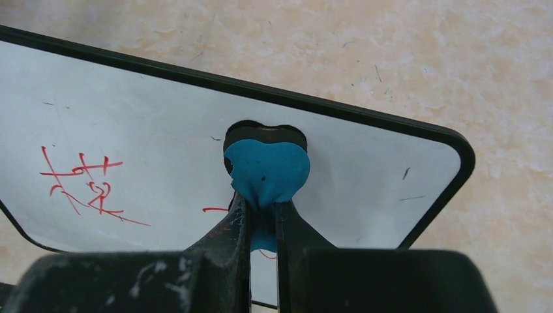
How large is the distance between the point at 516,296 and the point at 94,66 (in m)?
0.436

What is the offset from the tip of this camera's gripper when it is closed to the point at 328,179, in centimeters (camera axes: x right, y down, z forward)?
(3.0, -1.0, -0.4)

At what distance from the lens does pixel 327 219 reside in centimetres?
16.5

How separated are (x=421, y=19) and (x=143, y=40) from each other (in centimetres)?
36.5

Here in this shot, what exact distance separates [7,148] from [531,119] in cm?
53.3

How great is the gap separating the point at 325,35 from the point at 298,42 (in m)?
0.037

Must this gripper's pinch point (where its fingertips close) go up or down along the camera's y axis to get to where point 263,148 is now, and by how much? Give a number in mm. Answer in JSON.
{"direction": "up", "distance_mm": 25}

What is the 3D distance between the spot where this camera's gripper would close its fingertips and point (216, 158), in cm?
3.5

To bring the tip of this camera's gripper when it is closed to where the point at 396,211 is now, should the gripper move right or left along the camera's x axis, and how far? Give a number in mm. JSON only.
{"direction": "right", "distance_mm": 68}

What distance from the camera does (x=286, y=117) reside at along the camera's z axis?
0.404ft

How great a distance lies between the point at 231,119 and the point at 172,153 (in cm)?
4.5

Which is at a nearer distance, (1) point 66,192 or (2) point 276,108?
(2) point 276,108

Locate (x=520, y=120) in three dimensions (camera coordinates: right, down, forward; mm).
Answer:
(314, -48, 358)

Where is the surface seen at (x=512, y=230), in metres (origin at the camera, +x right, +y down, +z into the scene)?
(0.275, 0.084, 0.324)

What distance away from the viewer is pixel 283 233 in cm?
8.9

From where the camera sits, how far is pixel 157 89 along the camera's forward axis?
0.128 metres

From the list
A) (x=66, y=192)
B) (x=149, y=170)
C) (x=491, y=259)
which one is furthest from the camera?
(x=491, y=259)

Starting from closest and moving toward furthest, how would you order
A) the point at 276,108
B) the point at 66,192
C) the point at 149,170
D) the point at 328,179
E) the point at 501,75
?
the point at 276,108 → the point at 328,179 → the point at 149,170 → the point at 66,192 → the point at 501,75

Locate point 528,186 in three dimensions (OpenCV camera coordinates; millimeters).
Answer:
(306, 35, 338)

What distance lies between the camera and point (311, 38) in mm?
359

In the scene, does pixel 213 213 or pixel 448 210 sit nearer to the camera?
pixel 213 213

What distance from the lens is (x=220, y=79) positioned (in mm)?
119

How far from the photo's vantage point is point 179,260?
0.033 metres

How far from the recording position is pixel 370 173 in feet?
0.452

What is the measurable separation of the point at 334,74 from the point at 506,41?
25.5 centimetres

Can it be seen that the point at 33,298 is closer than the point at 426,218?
Yes

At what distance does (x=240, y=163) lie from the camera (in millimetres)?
122
